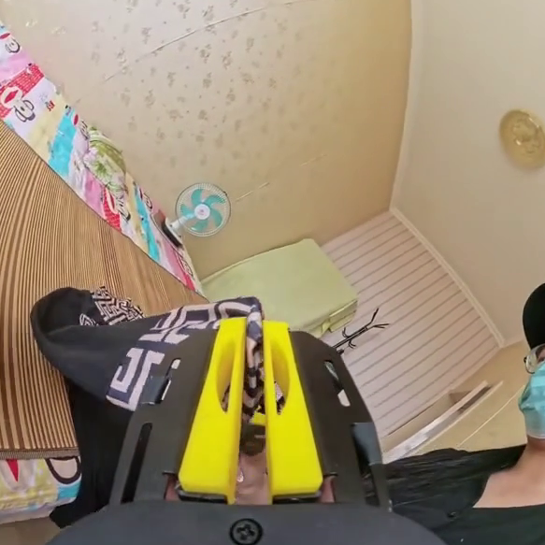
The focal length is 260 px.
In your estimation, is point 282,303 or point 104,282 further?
point 282,303

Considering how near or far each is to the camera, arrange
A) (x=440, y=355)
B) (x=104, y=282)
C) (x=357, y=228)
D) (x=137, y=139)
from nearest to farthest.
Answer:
(x=104, y=282) → (x=137, y=139) → (x=440, y=355) → (x=357, y=228)

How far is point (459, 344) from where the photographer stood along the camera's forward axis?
100.73 inches

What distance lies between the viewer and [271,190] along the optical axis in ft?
8.131

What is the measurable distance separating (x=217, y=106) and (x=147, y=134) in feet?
1.689

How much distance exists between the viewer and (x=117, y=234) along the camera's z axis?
105.5 centimetres

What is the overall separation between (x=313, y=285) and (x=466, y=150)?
2.114 meters

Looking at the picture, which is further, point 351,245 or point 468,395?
point 351,245

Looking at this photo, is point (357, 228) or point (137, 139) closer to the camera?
point (137, 139)

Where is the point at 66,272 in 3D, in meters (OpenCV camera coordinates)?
(-0.559, -0.026, 0.594)

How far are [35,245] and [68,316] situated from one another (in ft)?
0.734

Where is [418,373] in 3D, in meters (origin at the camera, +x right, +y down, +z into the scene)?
(1.643, 1.045, 2.529)

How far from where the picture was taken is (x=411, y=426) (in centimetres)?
224.0

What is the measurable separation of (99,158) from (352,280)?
9.267ft

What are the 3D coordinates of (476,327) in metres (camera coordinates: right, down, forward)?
(2.472, 0.538, 2.600)

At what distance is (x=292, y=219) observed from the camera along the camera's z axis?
2.894m

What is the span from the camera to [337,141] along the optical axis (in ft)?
7.829

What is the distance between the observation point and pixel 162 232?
1.781 meters

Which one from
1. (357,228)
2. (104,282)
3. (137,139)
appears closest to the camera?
(104,282)

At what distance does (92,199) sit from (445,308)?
136.01 inches

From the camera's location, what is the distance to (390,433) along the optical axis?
2303mm

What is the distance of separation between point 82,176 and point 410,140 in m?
3.103

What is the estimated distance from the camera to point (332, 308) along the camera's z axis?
2697 mm
